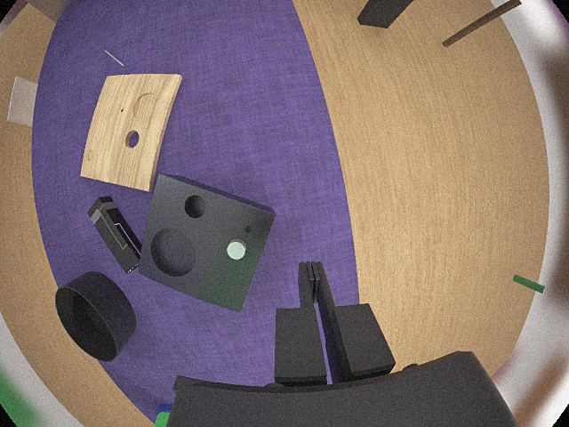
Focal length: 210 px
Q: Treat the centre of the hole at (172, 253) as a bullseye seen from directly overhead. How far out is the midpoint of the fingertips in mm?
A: 111
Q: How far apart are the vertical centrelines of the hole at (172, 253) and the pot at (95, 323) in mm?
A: 205
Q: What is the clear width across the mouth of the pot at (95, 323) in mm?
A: 120
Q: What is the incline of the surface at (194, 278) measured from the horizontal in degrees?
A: 0
